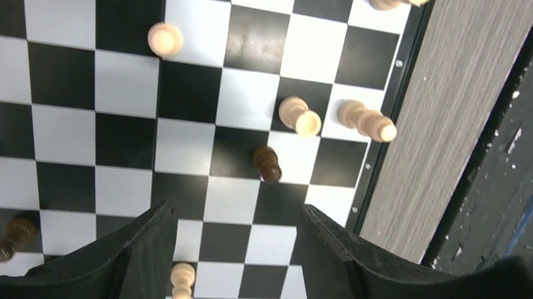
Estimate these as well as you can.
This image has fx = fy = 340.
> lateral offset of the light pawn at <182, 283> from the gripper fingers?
Left by 3 cm.
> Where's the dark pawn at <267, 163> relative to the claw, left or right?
Right.
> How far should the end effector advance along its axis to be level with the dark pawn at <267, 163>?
4 cm.
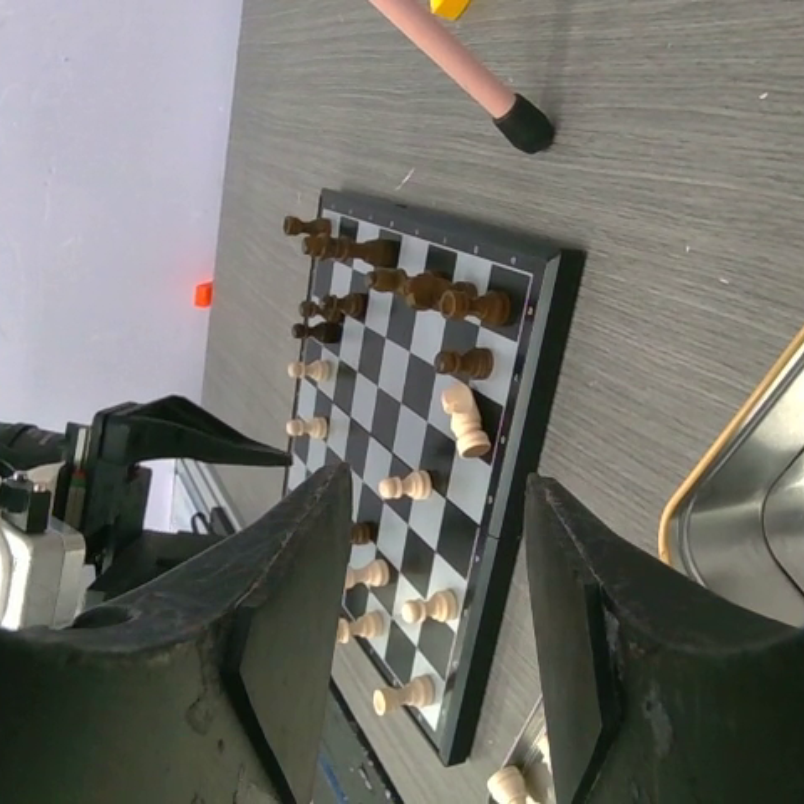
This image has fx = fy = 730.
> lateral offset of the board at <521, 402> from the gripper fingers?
Right by 4 cm.
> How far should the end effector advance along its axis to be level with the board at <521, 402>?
14 cm.
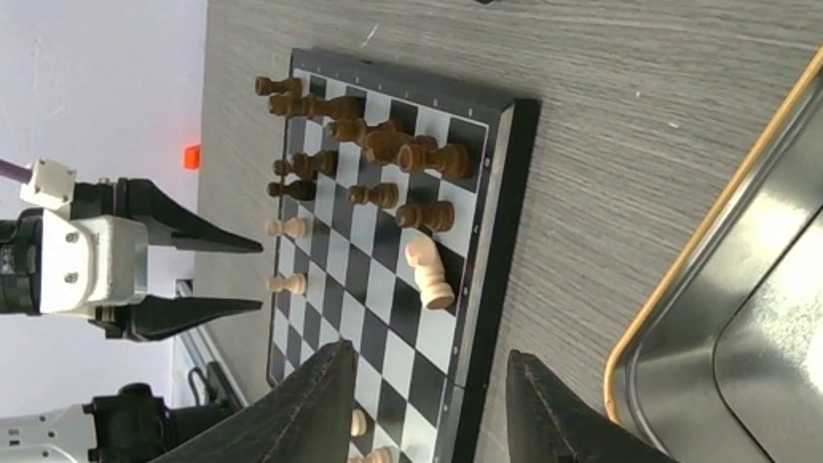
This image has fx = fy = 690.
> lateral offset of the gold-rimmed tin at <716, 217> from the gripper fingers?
Right by 7 cm.
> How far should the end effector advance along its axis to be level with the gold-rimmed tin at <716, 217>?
4 cm.
